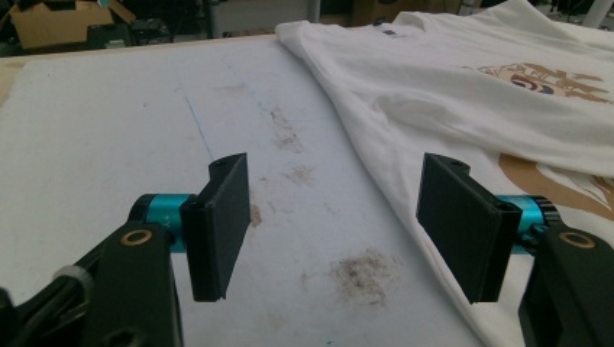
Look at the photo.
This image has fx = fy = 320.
Q1. I need the depth offset of the point at (128, 149) relative to the point at (191, 250), please.
A: 2.0 inches B: 1.3 inches C: 5.1 inches D: 3.2 inches
A1. C

Q2. Need the farther of the point at (325, 237) and the shirt near (435, 87) from the camera.
A: the shirt near (435, 87) B: the point at (325, 237)
A2. A

Q3. distance camera the point at (175, 165)
A: 7.7 inches B: 15.3 inches
A3. A

Q4. Given the point at (491, 49) and the point at (161, 213), return the one closer to the camera.
A: the point at (161, 213) B: the point at (491, 49)
A4. A

Q5. Depth estimate for the point at (420, 33), please.
A: 17.3 inches B: 30.5 inches
A5. A

Q6. need distance the point at (191, 250) to the shirt near (435, 87)
A: 34.1 inches B: 10.2 inches C: 18.6 inches
A6. B

